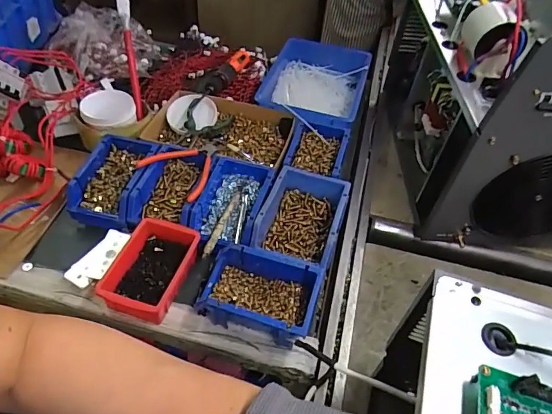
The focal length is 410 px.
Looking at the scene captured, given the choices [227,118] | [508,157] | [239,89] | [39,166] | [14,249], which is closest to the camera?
[508,157]

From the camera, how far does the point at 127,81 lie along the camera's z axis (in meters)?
0.93

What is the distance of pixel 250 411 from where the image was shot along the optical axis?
0.839 feet

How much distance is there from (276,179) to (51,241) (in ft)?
1.25

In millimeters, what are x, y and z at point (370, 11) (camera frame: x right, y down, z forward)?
(284, -591, 1247)

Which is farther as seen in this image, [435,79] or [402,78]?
[402,78]

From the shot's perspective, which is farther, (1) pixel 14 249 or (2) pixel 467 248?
(2) pixel 467 248

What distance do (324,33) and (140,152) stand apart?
0.94 meters

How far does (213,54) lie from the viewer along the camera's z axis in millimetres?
1032

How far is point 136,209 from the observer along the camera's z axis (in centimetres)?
66.9

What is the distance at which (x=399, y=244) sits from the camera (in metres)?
0.80

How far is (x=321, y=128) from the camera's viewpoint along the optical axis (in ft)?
2.64

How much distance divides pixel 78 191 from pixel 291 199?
0.35m

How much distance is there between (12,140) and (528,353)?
822 millimetres

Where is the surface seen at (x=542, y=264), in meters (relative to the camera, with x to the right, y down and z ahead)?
(0.482, 0.105, 0.747)

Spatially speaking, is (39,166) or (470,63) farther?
(39,166)

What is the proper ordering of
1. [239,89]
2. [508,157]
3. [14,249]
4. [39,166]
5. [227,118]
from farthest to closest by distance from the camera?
[239,89] > [227,118] > [39,166] > [14,249] > [508,157]

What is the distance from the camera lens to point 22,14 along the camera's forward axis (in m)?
1.03

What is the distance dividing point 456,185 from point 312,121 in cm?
30.0

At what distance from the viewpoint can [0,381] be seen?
0.28 meters

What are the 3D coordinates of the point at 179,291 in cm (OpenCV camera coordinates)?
(-14.5, 12.7, 62.1)

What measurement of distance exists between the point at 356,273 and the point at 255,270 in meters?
0.18

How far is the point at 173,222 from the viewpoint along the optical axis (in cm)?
65.2
